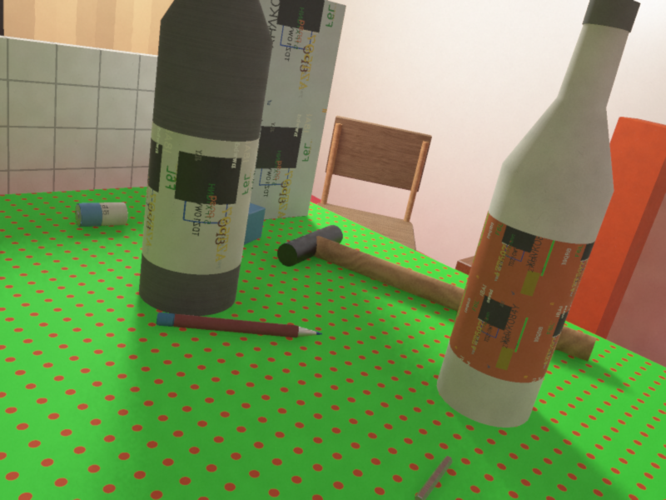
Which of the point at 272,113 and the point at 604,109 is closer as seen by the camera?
the point at 604,109

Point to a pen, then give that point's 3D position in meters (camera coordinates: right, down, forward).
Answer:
(232, 325), at (-0.084, 0.063, 0.479)

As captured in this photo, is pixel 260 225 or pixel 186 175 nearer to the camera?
pixel 186 175

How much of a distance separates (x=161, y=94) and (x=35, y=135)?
1.262ft

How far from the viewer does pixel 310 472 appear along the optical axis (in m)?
0.35

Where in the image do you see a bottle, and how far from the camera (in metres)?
(538,235), 0.380 metres

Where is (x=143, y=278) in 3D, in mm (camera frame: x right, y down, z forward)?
(-166, 25, 501)

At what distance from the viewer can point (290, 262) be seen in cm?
63.6

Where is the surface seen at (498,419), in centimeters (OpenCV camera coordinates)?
(12.3, 12.6, 42.8)

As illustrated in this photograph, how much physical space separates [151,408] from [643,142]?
2.32 m

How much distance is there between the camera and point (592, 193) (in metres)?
0.37

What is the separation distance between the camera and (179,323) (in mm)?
470

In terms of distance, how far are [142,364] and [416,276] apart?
1.022 feet

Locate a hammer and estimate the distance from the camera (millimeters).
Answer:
(401, 278), 624 millimeters

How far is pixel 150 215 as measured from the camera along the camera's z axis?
47.8 centimetres

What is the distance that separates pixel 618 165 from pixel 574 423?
83.08 inches

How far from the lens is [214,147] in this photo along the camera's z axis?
44.6 centimetres

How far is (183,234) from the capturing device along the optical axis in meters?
0.47

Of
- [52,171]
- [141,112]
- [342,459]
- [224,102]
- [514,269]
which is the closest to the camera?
[342,459]

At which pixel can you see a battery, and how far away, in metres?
(101, 214), 0.631 metres

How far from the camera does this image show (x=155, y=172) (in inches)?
18.26
